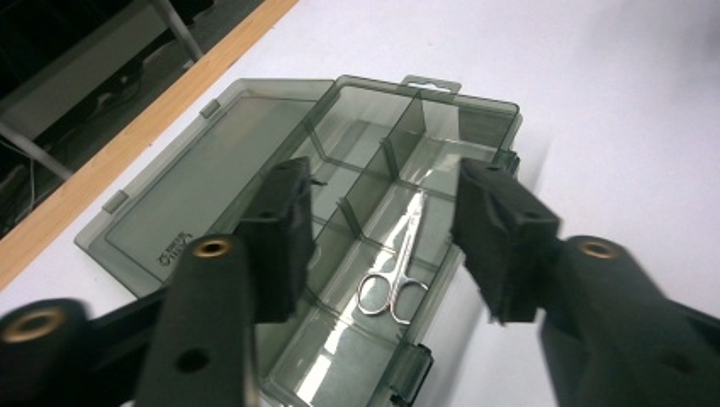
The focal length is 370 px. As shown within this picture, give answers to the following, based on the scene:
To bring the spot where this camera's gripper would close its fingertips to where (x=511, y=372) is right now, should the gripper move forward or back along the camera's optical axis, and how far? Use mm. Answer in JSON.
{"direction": "forward", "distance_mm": 59}

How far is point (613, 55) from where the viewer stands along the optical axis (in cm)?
27.5

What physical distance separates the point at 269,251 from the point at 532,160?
0.682 feet

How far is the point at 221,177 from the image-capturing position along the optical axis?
293 mm

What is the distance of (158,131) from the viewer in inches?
15.27

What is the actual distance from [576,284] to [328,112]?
230 mm

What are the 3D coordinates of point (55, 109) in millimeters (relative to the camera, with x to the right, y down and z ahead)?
(-1142, -354, 1368)

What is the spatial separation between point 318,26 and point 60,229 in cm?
33.0

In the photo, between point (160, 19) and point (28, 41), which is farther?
point (160, 19)

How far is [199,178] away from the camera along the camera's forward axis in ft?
0.98

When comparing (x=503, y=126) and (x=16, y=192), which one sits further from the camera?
(x=16, y=192)

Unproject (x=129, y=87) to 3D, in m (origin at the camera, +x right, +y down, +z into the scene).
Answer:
(-1.148, -0.581, 1.823)

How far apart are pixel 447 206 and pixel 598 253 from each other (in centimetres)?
15.7

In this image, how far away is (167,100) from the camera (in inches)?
16.91

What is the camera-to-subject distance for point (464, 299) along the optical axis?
7.71 inches

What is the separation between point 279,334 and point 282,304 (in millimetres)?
122

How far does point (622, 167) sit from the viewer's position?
21.9cm

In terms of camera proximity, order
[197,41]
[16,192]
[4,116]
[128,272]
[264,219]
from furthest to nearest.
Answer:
[197,41] > [16,192] > [4,116] > [128,272] > [264,219]

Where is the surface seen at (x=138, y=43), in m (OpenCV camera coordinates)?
(-0.954, -0.691, 1.572)

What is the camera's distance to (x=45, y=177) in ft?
4.71

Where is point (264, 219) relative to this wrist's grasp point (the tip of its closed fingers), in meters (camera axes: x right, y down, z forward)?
(-0.031, 0.001, -0.032)

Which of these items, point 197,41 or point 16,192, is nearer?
point 16,192

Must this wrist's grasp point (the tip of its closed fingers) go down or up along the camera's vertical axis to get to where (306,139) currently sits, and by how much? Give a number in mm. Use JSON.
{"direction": "up", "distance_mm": 47}

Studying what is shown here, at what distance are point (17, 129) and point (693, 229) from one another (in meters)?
1.77

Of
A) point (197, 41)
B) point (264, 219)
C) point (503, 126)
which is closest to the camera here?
point (264, 219)

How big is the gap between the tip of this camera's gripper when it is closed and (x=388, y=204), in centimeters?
13.2

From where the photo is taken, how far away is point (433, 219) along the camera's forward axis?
228 mm
